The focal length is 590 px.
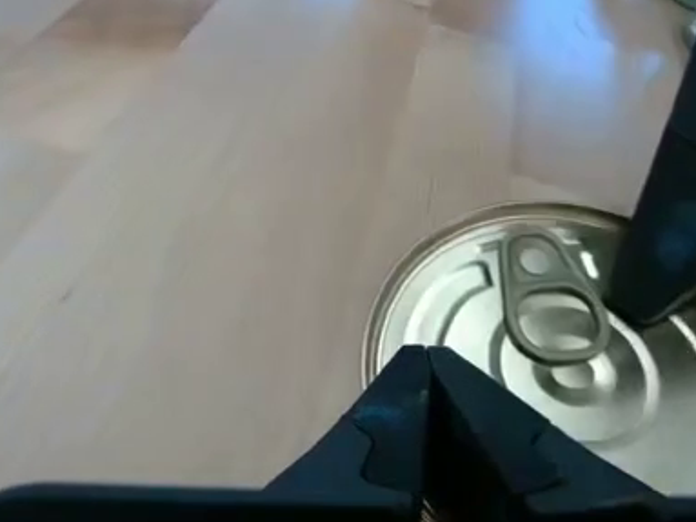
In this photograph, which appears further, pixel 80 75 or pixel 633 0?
pixel 633 0

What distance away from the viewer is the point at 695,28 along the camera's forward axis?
1.074 ft

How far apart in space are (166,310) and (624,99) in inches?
9.15

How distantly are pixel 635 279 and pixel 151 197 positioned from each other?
139mm

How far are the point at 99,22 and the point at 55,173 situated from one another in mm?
84

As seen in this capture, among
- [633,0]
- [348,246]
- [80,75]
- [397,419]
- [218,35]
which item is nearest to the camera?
[397,419]

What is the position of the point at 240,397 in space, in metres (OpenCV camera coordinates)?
(-0.027, 0.035, 0.150)

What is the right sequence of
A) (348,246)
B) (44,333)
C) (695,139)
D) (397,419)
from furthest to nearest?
(348,246) → (44,333) → (695,139) → (397,419)

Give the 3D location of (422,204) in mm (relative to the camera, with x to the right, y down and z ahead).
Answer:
(26, -20, 206)

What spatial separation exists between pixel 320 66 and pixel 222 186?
0.267ft

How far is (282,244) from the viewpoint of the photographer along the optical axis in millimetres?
183

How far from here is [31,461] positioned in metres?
0.131

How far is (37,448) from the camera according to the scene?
0.436 feet

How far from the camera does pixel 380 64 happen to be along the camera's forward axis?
0.831 feet

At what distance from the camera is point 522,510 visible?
56 mm

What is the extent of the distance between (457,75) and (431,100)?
1.01 inches

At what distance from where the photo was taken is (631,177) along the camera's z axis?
24.1 cm

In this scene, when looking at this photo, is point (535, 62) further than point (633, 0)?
No

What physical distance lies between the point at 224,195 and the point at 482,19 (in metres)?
0.181

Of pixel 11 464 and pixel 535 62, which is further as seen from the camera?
pixel 535 62

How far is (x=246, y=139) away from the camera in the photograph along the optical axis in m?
0.209

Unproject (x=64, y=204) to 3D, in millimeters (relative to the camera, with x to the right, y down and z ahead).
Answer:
(-84, -17, 176)

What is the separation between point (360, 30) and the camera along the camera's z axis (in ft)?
0.877
